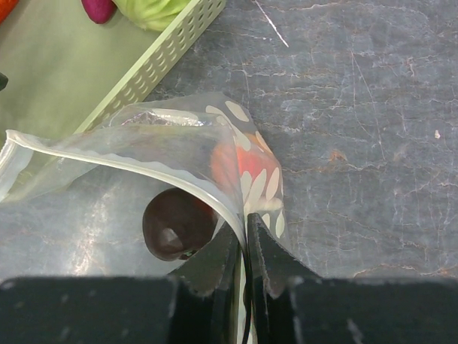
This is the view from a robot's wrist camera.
**Question:** If the zip-top bag @ (x=80, y=218) were picked up and set down at the glossy dark maroon ball, which way would it have moved across the image: left or right? Format: JSON
**Answer:** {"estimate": "right"}

**Question:** Would a 5.2 centimetres forward shift leave the gripper's fingertips short of the zip-top bag @ (x=80, y=218)? Format: JSON
**Answer:** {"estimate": true}

